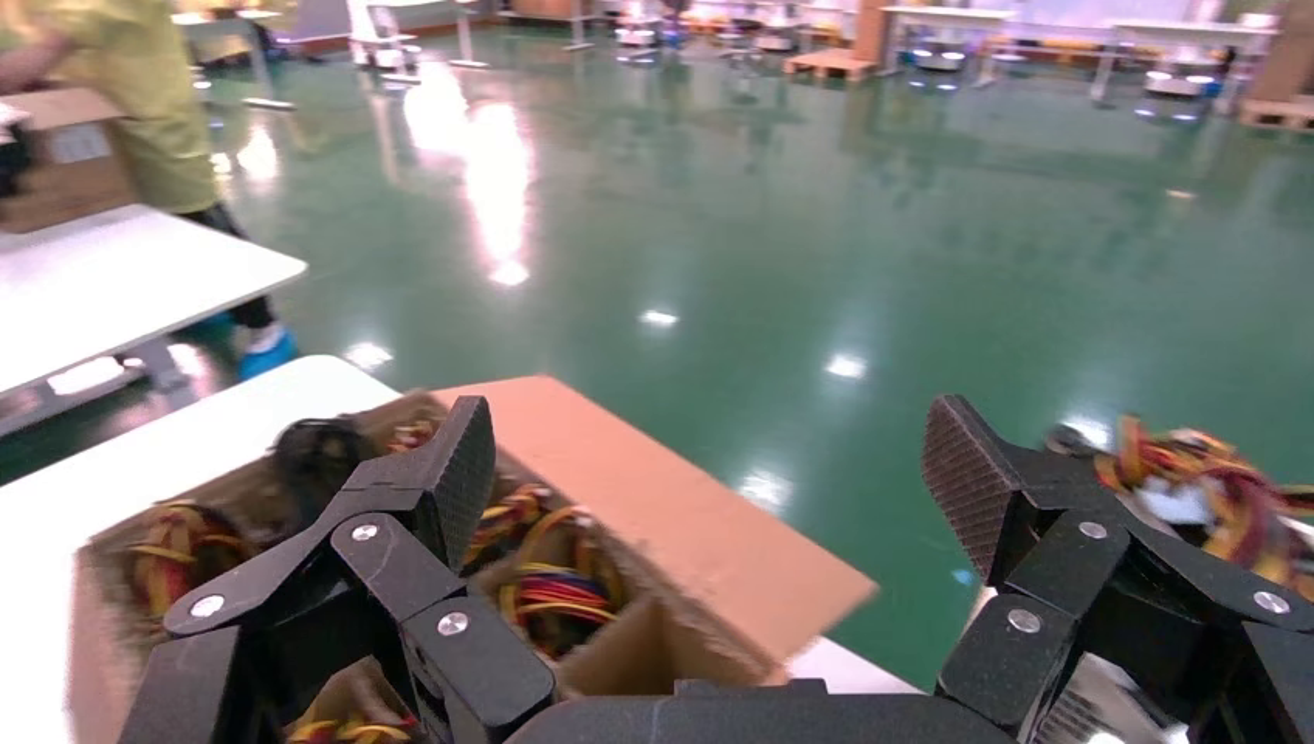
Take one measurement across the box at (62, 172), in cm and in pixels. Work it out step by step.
True size ≈ 27.7 cm
Endpoints: (51, 91), (69, 218)
Size in the image = √((69 − 51)² + (218 − 91)²) = 128 px
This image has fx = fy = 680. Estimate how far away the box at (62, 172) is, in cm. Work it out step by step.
Distance from the camera = focal length × true size / size in the image = 680 × 27.7 / 128 = 147.2 cm
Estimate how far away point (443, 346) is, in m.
2.336
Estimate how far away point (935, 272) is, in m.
2.886
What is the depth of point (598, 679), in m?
0.410
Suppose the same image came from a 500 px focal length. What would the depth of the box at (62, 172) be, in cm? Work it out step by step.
Distance from the camera = focal length × true size / size in the image = 500 × 27.7 / 128 = 108.2 cm
